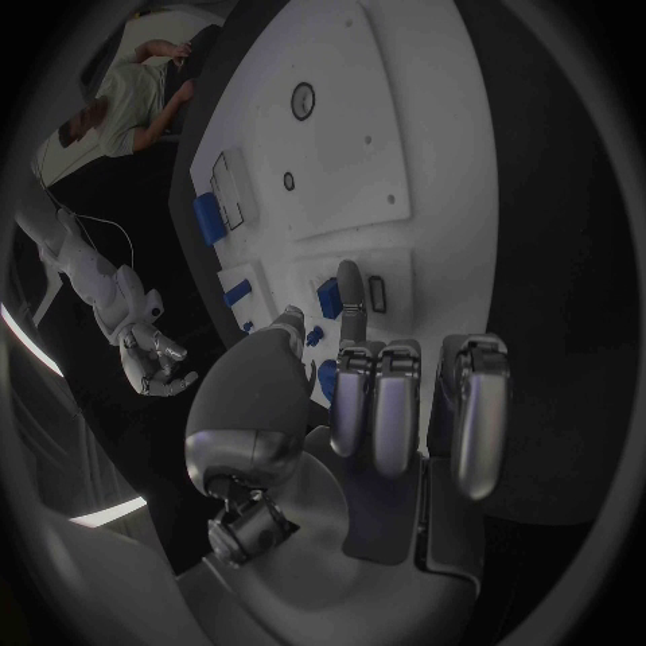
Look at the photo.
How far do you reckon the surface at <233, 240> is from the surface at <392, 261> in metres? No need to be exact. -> about 0.23m
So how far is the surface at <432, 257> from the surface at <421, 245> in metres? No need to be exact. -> about 0.01m
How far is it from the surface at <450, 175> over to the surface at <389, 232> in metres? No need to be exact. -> about 0.05m
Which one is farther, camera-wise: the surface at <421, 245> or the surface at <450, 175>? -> the surface at <421, 245>
